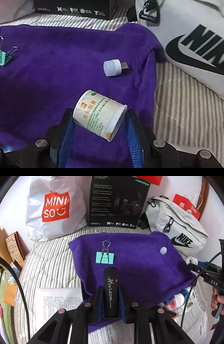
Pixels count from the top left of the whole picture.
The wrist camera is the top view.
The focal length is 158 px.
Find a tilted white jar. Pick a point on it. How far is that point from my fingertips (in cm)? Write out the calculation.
Where the fingertips would meet: at (102, 116), depth: about 12.9 cm
Tilted white jar: at (99, 115), depth: about 10.0 cm
Forward = object depth - fingertip depth = 10.0 - 12.9 = -2.9 cm
Right of the fingertips: about -0.2 cm
Down from the fingertips: about -0.9 cm
Total distance = sqrt(forward^2 + right^2 + down^2) = sqrt((-2.9)^2 + (-0.2)^2 + (-0.9)^2) = 3.0 cm
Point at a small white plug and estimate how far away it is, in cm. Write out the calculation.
Position in the image: (112, 67)
Edges: (103, 70), (127, 64)
Size in the image = sqrt((127 - 103)^2 + (70 - 64)^2) = 25 px
Real size: about 3.7 cm
Depth = focal length * real size / size in the image = 158 * 3.7 / 25 = 23.4 cm
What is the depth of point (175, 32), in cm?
20.4
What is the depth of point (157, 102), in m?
0.208
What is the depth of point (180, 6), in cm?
18.3
